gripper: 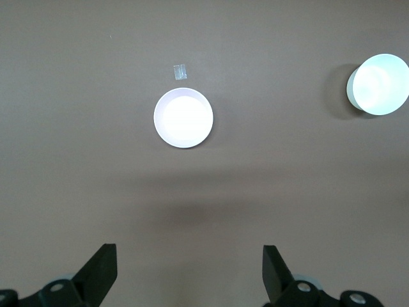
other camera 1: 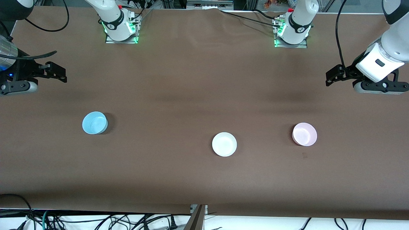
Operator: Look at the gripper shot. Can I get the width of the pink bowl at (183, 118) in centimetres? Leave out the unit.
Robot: 12.5
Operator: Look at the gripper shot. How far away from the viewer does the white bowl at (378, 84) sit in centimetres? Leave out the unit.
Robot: 51.7
